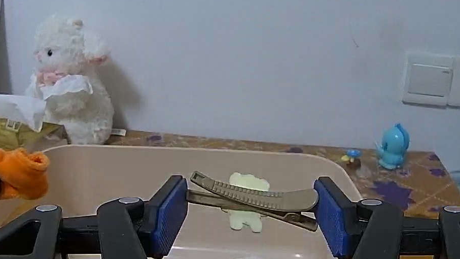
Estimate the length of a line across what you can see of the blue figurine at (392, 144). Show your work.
Physical span ≈ 7.6 cm
Edge pixels: (385, 168), (400, 123)
Span in the image = √((400 - 385)² + (168 - 123)²) = 47 px
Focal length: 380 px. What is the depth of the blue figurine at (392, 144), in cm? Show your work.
Distance = focal length · physical span / span in the image = 380 · 7.6 / 47 = 61.4 cm
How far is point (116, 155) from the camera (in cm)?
36.1
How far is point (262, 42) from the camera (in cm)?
63.3
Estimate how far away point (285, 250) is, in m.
0.377
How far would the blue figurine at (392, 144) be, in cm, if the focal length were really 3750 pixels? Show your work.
Distance = focal length · physical span / span in the image = 3750 · 7.6 / 47 = 606.4 cm
